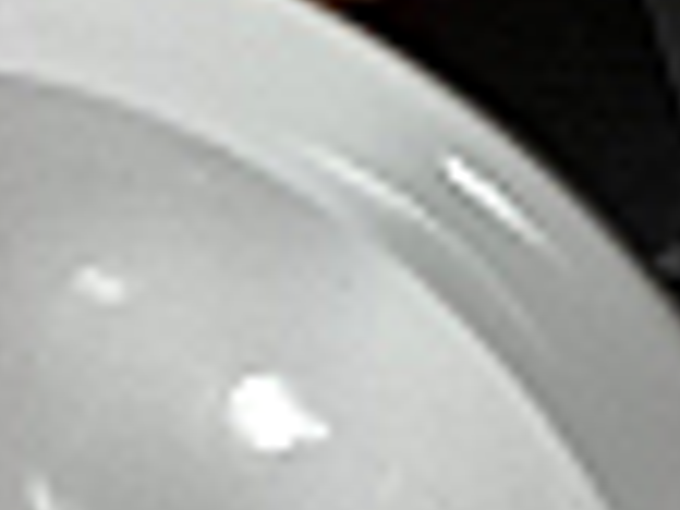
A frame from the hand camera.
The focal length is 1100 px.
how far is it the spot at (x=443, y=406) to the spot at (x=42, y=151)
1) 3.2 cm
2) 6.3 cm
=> 2) 6.3 cm
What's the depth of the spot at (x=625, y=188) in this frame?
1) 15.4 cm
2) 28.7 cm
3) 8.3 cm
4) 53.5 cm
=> 4) 53.5 cm
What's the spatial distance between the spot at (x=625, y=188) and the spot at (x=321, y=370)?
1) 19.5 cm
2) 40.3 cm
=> 2) 40.3 cm
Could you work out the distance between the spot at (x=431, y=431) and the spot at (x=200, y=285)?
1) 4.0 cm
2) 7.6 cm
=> 1) 4.0 cm
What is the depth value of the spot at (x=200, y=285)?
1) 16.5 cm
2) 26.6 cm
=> 1) 16.5 cm
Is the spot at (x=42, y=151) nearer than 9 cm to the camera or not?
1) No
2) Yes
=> 1) No
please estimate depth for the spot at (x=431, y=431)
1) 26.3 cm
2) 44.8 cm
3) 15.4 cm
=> 3) 15.4 cm
